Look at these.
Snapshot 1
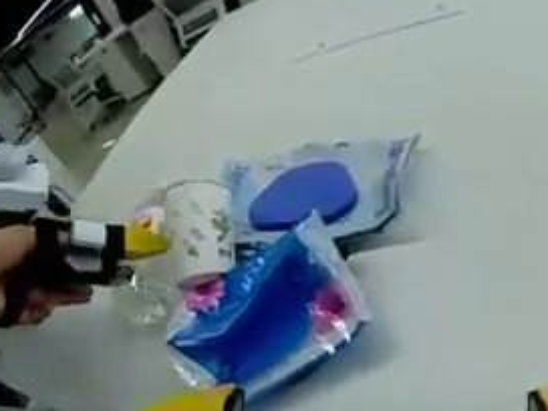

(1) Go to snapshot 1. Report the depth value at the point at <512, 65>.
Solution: Looks like 37.5 cm.
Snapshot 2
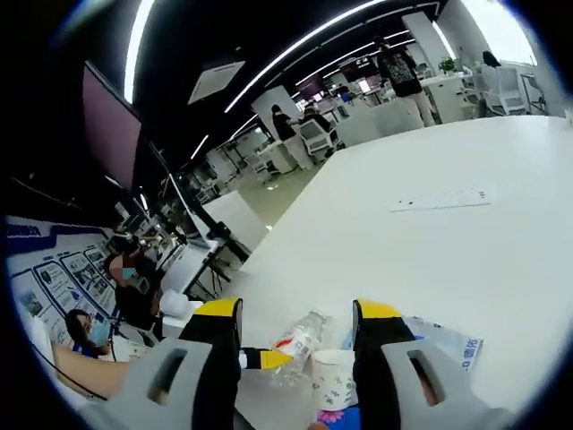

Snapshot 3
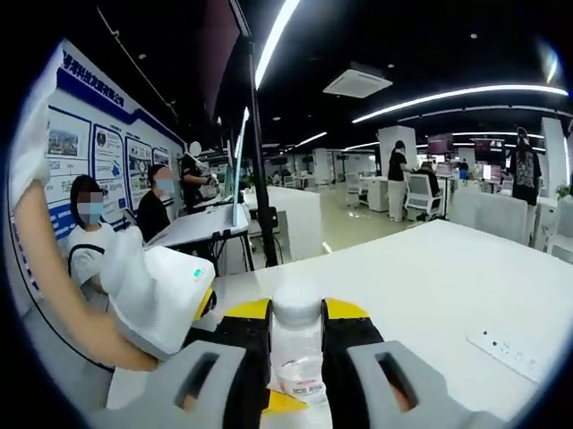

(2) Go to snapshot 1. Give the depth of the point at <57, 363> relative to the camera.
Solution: The depth is 46.5 cm.
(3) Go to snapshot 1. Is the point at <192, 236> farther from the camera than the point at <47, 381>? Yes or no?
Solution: no
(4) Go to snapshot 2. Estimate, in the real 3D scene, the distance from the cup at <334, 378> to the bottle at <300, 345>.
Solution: I'd say 9.4 cm.
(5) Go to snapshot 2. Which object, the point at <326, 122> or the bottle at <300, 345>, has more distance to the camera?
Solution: Farther: the point at <326, 122>
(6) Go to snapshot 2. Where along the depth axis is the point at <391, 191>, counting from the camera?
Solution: Estimated at 49.7 cm.
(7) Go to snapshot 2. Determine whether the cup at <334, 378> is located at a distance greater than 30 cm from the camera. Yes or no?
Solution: no
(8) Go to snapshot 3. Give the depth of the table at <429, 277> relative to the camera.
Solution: 34.9 cm or so.
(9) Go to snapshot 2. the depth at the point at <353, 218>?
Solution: It's about 51.0 cm away.
